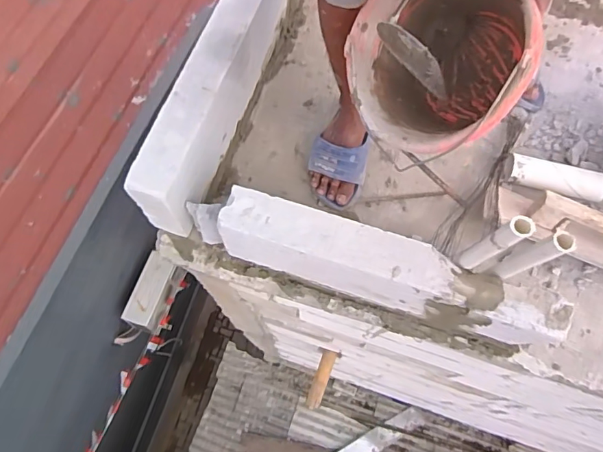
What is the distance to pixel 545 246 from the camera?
0.580 metres

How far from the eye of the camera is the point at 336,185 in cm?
95.9

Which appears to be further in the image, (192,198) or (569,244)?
(192,198)

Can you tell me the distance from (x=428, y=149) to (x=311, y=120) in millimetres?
467

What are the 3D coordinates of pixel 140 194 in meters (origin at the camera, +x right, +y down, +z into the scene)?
(-0.258, -0.050, 0.750)

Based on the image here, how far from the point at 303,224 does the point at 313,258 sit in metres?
0.056

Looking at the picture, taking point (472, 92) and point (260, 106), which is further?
point (260, 106)

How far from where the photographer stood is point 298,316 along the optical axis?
1.329 meters

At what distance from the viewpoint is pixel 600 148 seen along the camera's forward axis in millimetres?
998

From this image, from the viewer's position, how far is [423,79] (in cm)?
63.2

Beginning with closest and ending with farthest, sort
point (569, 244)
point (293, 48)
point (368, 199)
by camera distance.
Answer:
1. point (569, 244)
2. point (368, 199)
3. point (293, 48)

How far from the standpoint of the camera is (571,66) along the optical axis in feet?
3.567

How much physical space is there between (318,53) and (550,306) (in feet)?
2.370

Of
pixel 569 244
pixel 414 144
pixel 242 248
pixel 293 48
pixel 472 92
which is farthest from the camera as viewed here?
pixel 293 48

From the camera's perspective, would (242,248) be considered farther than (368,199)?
No

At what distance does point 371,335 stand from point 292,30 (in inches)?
30.80

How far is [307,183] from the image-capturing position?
0.978 m

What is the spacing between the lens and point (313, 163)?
0.958 metres

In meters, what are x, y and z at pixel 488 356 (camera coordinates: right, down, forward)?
(0.353, 0.247, 0.888)

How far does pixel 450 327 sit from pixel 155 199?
57.2 cm

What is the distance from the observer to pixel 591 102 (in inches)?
41.11

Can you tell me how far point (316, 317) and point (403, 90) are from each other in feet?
2.377

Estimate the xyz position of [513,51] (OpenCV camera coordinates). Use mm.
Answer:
(300, -246, 663)
